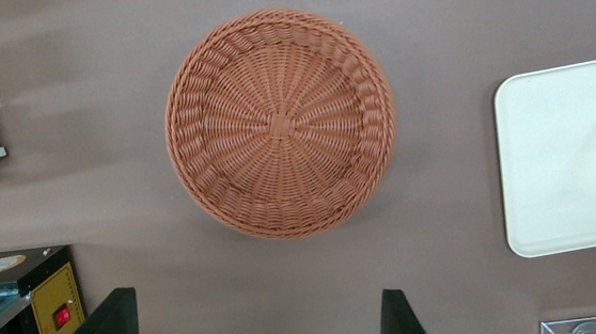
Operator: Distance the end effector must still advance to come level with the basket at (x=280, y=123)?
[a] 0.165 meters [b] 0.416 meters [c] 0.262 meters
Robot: b
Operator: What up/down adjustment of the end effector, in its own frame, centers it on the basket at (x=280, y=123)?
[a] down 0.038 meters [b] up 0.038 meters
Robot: b
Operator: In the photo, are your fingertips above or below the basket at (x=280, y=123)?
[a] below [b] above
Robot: a
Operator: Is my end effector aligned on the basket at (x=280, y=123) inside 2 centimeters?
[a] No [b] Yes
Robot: a
